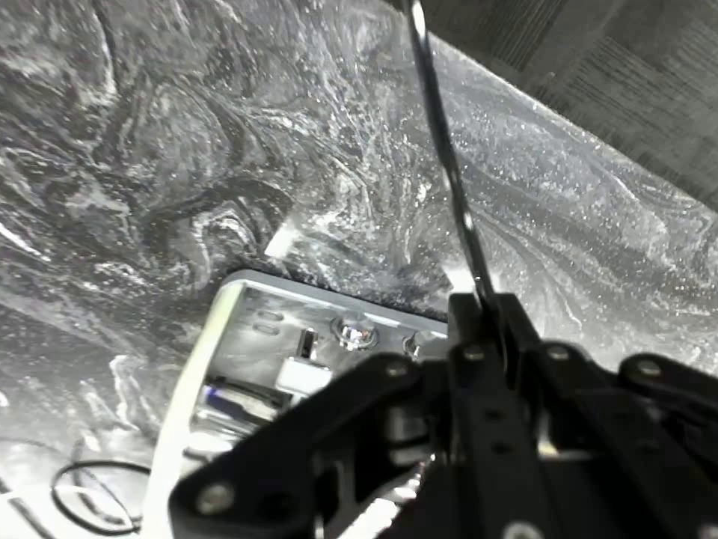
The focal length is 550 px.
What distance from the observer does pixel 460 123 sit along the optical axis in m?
0.40

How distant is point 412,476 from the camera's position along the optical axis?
0.13 m

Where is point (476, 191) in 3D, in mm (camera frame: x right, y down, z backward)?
(91, -61, -422)

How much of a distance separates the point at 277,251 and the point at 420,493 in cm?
37.5

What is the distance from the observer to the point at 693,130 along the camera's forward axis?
4.363 feet

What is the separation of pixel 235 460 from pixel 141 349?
45.3cm

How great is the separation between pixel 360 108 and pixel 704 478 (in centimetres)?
35.5

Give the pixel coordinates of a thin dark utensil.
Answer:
(448, 162)

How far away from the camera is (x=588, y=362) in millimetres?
123

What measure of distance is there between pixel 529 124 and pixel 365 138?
121 mm

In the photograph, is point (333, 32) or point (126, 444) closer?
point (333, 32)

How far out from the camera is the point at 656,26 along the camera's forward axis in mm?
1233

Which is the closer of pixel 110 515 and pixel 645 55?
pixel 110 515

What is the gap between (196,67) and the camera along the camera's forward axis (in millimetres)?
390

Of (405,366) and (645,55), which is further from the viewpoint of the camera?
(645,55)

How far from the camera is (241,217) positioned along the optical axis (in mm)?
441

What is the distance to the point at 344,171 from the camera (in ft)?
1.37

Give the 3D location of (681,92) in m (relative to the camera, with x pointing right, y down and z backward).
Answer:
(0.777, -0.427, -1.293)
